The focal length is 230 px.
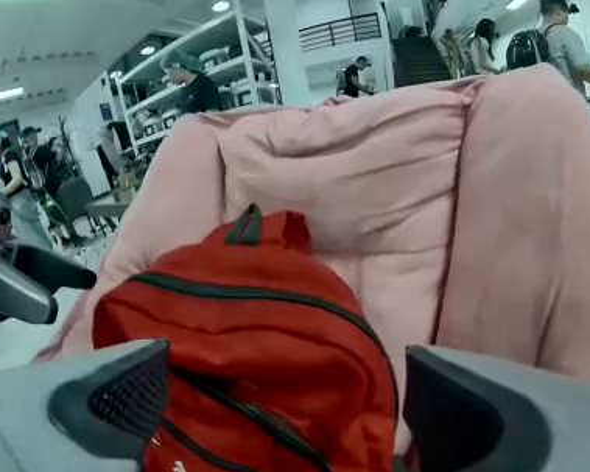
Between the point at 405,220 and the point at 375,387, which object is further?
the point at 405,220

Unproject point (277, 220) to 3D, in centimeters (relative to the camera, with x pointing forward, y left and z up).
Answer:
(29.1, 2.1, 1.9)

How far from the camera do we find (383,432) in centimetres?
14.1

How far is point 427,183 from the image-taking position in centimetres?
25.3

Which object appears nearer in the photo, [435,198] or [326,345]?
[326,345]

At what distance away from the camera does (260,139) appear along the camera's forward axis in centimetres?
33.5

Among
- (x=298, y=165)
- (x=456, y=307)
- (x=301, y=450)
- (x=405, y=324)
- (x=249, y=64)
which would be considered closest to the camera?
(x=301, y=450)

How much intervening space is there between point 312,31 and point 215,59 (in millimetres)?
3348

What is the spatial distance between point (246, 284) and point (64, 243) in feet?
12.522

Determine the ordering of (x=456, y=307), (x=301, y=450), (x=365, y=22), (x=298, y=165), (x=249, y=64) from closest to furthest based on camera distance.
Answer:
(x=301, y=450)
(x=456, y=307)
(x=298, y=165)
(x=249, y=64)
(x=365, y=22)

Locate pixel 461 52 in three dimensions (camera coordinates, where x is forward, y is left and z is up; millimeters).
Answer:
(3343, -3247, 3471)

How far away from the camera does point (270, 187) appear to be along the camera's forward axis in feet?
1.073

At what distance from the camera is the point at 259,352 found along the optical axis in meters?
0.147

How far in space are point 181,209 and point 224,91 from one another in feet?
7.897

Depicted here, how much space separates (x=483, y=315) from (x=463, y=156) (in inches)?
6.85

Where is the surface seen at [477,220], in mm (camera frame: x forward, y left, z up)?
(207, -183, 15)

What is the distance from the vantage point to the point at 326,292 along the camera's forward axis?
19.0cm

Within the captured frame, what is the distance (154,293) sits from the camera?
195 mm

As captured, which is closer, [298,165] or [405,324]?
[405,324]

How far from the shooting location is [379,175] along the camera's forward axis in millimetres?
267

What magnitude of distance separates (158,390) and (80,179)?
326.9cm

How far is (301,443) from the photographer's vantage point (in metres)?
0.139

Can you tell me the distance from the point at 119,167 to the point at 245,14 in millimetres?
4915
